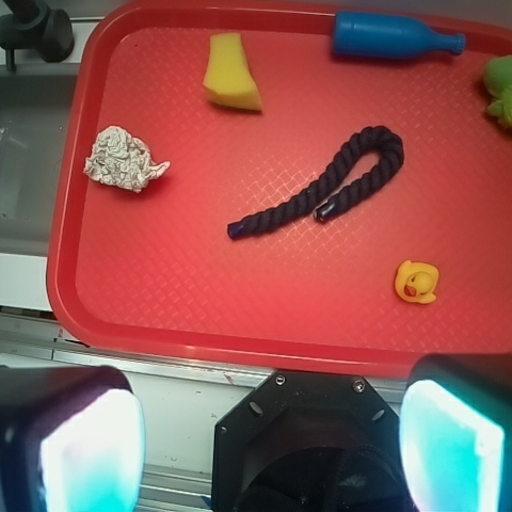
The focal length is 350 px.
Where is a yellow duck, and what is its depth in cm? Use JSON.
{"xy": [416, 282], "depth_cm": 26.7}
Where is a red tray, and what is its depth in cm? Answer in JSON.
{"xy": [289, 347], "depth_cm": 27.8}
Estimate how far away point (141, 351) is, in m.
0.274
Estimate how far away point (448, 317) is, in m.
0.281
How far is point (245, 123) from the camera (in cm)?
29.9
